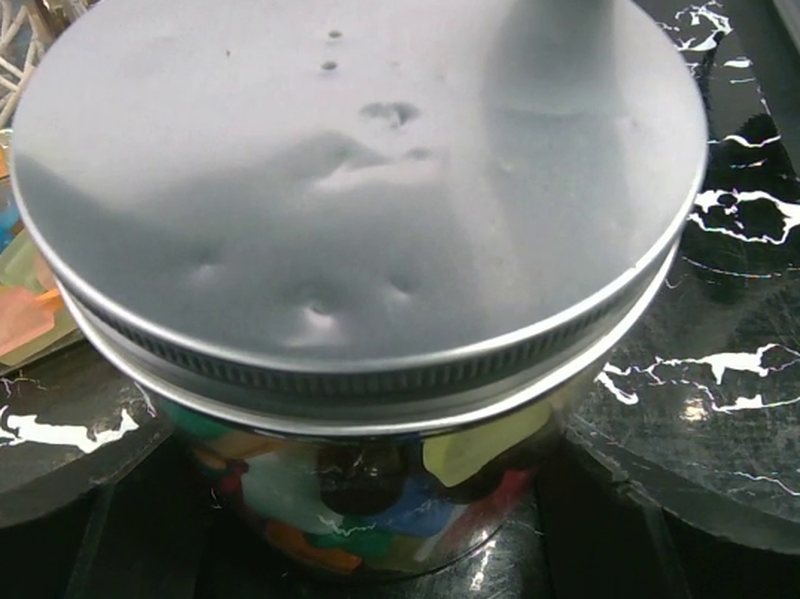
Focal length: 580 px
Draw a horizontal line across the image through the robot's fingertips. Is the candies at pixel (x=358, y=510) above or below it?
below

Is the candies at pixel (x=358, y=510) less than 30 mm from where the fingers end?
no

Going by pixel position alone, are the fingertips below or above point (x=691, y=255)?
below

